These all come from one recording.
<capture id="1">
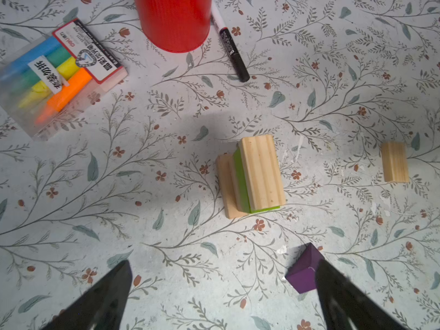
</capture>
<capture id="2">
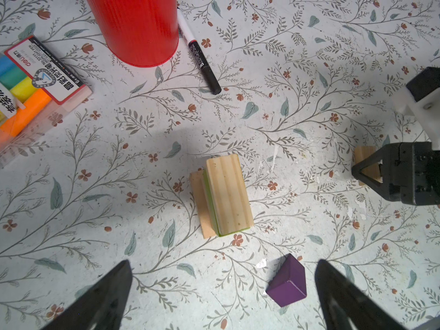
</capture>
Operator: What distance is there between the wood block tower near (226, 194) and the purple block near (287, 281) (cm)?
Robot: 15.0 centimeters
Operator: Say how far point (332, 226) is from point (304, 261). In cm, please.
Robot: 6.7 centimeters
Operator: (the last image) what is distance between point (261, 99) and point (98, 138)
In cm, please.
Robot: 24.2 centimeters
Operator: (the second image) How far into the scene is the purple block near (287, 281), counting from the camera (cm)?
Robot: 22.4 centimeters
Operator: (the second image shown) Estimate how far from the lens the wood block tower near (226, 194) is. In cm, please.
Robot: 15.5 centimeters
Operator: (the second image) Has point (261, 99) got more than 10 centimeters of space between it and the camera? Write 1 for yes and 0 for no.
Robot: 1
